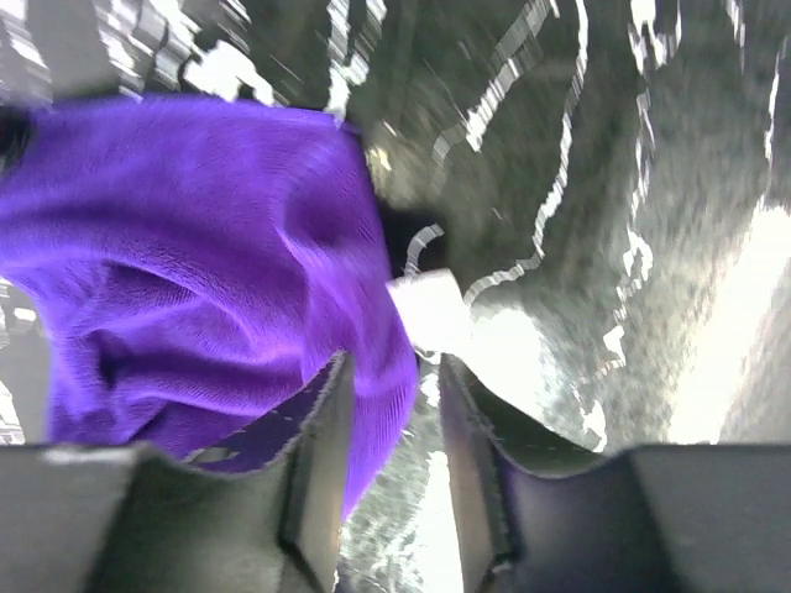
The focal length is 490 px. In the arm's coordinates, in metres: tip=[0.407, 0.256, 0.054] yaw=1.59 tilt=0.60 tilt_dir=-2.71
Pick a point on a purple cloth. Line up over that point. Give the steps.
Purple cloth: at (193, 241)
Going straight down, the gripper lands at: (421, 324)
Gap right in the image ≈ -0.083 m
Gap up in the image ≈ 0.031 m
Image right, in the arm's axes = (cos(yaw), sin(yaw)) = (cos(1.59), sin(1.59)) = (-0.019, 1.000)
Image up, in the arm's axes = (-sin(yaw), cos(yaw)) = (-1.000, -0.019)
Move = gap right * image right + gap up * image up = -0.083 * (-0.019, 1.000) + 0.031 * (-1.000, -0.019) = (-0.029, -0.084) m
Target = tip + move = (0.407, 0.256) + (-0.029, -0.084) = (0.378, 0.172) m
Distance to move = sqrt((-0.029)^2 + (-0.084)^2) = 0.089 m
Already lined up (within 0.02 m)? 0.089 >= 0.02, so no
